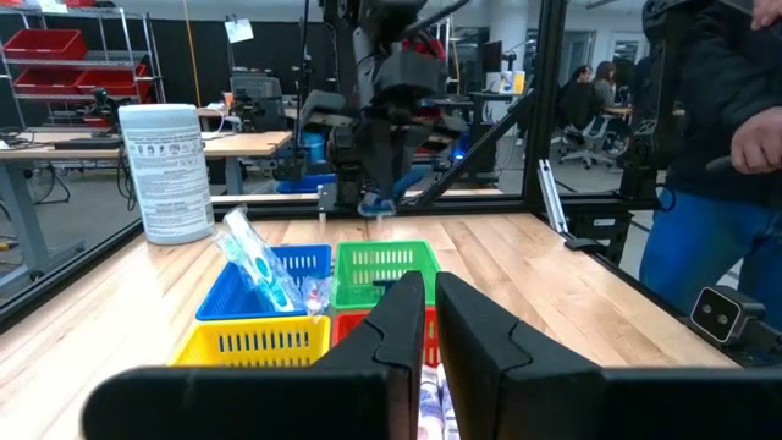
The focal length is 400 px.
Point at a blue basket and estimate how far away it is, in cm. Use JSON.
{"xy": [232, 303], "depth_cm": 38.8}
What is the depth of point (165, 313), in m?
0.44
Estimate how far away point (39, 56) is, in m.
3.46
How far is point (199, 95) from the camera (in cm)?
387.7
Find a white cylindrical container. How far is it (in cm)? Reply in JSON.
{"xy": [161, 127], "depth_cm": 57.3}
